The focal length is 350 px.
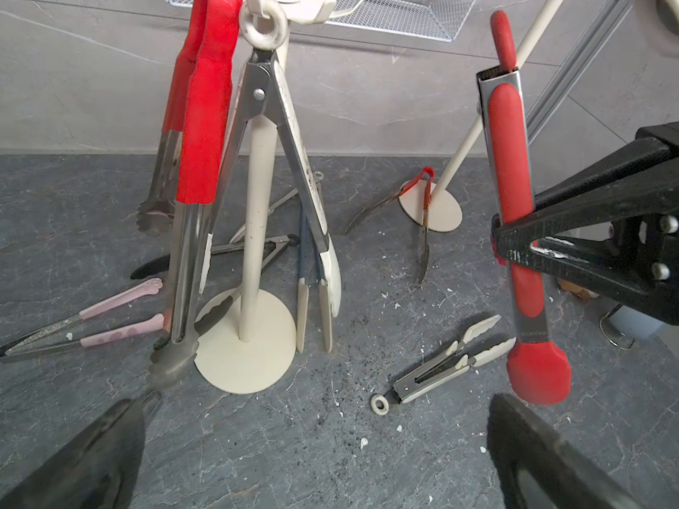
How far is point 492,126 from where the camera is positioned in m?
0.164

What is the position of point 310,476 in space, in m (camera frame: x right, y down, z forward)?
(-0.034, 0.229, 0.417)

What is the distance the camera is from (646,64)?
2.312ft

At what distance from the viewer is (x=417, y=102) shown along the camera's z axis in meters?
0.763

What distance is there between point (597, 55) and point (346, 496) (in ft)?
3.042

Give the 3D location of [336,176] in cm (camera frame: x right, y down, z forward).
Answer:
(-0.7, -15.5, 73.0)

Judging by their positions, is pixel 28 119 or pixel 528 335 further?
pixel 28 119

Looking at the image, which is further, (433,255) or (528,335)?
(433,255)

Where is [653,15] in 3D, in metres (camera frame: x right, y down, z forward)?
(0.117, -0.084, 0.134)

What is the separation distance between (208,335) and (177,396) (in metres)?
0.075

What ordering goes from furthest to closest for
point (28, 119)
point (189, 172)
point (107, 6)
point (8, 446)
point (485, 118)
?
point (28, 119) → point (107, 6) → point (8, 446) → point (189, 172) → point (485, 118)

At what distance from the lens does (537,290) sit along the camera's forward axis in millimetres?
198

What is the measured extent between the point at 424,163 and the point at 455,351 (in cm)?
45.2

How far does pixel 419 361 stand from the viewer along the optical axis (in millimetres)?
538

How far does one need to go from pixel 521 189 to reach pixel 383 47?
57.7 cm

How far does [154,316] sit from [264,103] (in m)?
0.384

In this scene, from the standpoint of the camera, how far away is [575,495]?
0.073 metres

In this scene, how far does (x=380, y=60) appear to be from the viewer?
2.169ft

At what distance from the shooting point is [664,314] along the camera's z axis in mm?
169

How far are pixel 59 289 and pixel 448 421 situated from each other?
1.756 feet

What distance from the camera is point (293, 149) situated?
0.659 feet

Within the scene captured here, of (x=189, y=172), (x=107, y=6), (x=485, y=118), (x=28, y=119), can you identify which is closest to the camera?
(x=485, y=118)

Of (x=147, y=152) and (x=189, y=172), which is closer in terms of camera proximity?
(x=189, y=172)
